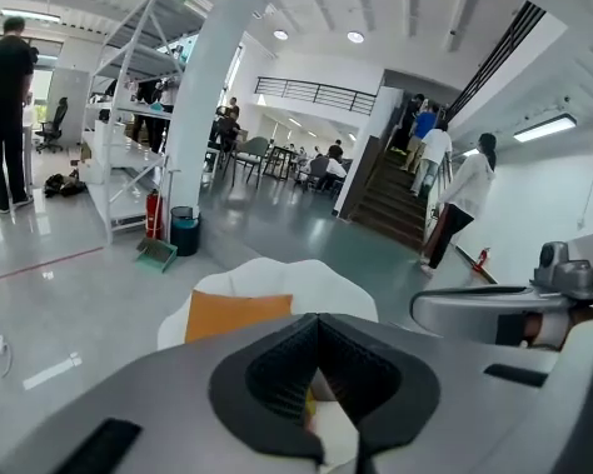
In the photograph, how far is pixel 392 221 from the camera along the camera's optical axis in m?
2.741

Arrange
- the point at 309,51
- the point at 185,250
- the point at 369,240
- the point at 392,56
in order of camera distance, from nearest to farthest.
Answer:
the point at 185,250 < the point at 369,240 < the point at 392,56 < the point at 309,51

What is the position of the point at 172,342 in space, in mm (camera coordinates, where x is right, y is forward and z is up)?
(-433, 559, -366)

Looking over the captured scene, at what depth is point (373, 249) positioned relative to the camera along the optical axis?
2111mm

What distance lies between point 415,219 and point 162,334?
132.75 inches

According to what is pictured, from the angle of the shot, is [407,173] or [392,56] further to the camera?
[392,56]

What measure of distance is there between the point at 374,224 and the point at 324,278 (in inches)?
87.47

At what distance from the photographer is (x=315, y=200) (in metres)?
3.289

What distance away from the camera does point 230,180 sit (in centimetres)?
289.9

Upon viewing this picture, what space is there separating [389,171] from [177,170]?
146.92 inches

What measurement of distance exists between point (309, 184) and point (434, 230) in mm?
2831

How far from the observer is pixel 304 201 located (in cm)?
299.6

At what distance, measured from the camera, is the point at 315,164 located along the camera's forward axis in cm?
349.4

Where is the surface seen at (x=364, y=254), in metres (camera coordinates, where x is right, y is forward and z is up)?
(0.717, 1.915, -0.192)

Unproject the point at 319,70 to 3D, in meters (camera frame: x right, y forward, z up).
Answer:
(0.735, 5.469, 6.138)

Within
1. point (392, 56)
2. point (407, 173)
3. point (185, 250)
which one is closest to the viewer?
point (185, 250)

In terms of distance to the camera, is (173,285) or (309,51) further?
(309,51)

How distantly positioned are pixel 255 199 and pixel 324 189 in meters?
2.264

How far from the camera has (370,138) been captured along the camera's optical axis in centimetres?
225.0

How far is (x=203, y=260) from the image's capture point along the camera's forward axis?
1.443m

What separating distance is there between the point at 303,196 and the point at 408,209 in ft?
6.136

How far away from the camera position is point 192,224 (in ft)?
4.516

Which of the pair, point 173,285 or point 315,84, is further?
point 315,84
